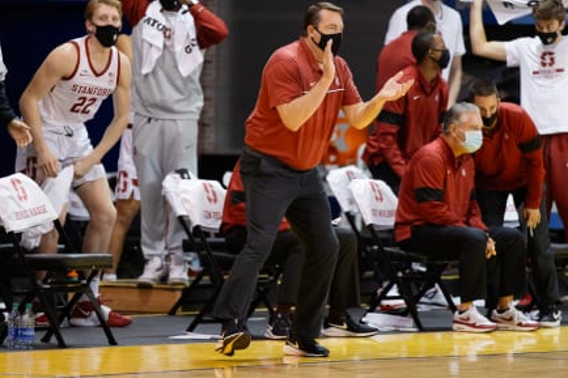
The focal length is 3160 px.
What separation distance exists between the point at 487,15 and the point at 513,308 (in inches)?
270

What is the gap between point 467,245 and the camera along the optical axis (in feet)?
62.1

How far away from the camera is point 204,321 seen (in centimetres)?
1913

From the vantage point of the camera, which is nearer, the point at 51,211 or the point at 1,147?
the point at 51,211

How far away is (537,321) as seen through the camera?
796 inches

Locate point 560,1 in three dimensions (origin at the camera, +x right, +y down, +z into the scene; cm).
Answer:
(204, -138, 2324)

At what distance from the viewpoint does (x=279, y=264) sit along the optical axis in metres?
18.0

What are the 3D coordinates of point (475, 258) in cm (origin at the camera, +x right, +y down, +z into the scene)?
(115, 42, 1891)

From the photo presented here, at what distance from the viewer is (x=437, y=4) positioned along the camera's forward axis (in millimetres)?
23725

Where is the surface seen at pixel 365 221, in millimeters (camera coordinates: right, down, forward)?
(515, 206, 19884)

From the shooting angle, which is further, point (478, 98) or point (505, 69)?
point (505, 69)

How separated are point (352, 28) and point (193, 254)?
1254cm

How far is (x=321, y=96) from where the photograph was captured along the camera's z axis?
15.1 metres

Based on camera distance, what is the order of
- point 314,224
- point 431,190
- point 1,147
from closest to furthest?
point 314,224 < point 431,190 < point 1,147

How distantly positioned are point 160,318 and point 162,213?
783 mm

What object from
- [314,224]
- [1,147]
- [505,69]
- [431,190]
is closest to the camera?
[314,224]

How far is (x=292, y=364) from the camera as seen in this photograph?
50.9ft

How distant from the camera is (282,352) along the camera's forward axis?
1658 centimetres

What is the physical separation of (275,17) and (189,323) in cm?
1676

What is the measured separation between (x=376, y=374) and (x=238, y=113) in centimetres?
2201

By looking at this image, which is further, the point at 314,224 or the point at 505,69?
the point at 505,69

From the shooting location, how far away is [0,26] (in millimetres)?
34884

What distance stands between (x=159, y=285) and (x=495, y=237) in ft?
8.86
